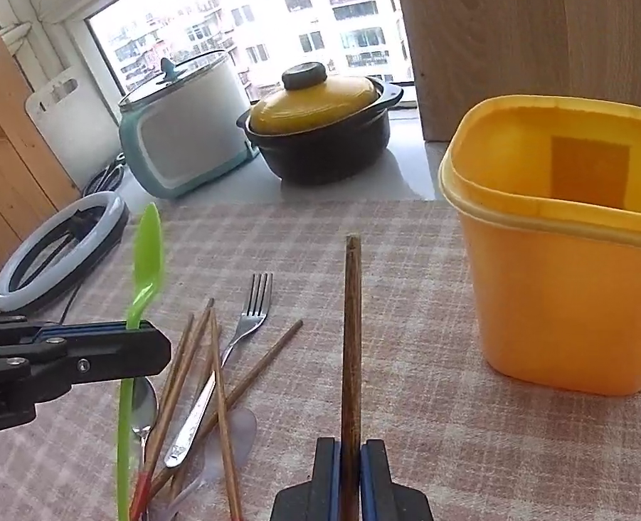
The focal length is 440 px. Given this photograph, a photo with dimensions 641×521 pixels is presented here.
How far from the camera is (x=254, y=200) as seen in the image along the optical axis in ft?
1.680

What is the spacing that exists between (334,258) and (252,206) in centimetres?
15.8

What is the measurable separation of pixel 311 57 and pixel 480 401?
578 mm

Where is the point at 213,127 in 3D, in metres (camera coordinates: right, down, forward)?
(-0.141, -0.179, 0.552)

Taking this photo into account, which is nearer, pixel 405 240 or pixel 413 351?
pixel 413 351

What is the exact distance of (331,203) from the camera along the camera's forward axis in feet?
1.491

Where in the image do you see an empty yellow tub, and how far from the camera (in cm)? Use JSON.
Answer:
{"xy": [594, 295], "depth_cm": 16.6}

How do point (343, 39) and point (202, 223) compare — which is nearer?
point (202, 223)

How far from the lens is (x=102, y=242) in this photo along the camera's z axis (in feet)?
1.732

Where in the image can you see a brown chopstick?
(353, 338)

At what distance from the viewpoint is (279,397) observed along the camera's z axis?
0.960ft

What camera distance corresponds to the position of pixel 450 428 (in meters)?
0.238

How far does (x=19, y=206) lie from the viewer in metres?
0.633

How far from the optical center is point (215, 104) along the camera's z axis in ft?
1.773

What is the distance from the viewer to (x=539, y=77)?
40.2 cm

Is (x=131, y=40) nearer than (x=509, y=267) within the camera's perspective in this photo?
No

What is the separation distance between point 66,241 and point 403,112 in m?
0.532

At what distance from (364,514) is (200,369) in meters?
0.275

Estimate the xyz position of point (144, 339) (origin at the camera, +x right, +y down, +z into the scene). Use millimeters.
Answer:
(-69, 29, 160)

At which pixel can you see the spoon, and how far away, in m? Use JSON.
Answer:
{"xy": [145, 260], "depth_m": 0.168}
